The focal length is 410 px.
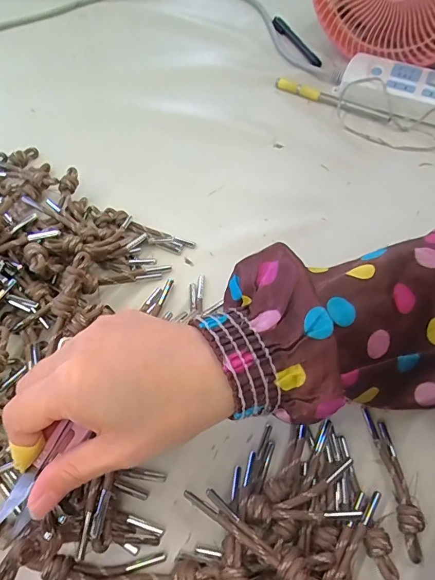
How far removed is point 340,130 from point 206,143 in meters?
0.161

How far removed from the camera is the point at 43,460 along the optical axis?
22.0 centimetres

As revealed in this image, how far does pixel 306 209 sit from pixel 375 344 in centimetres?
22.1

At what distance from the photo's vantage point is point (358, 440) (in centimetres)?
29.3

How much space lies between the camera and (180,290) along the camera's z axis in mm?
360

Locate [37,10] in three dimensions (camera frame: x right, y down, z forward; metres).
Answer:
(-0.280, -0.436, 0.640)

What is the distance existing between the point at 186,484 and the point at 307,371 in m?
0.138

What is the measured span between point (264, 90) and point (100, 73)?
0.223m

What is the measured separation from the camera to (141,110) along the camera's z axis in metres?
0.511

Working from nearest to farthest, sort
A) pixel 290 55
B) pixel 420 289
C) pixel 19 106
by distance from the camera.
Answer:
pixel 420 289 < pixel 19 106 < pixel 290 55

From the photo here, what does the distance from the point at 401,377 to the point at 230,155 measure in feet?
1.004

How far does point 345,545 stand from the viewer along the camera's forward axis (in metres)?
0.247

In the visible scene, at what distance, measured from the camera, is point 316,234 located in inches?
15.84

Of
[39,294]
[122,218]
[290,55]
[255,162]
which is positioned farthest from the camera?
[290,55]

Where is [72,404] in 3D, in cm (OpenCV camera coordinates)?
(-6.4, 5.1, 18.3)

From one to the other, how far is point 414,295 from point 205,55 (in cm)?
51.4

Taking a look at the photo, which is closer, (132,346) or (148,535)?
(132,346)

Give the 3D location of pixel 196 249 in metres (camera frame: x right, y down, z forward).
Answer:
(-0.020, -0.038, 0.387)

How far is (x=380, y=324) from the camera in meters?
0.232

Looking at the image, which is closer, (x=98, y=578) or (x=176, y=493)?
(x=98, y=578)

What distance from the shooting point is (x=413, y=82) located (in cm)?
50.0

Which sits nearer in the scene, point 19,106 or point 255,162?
point 255,162

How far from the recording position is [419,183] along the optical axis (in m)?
0.435
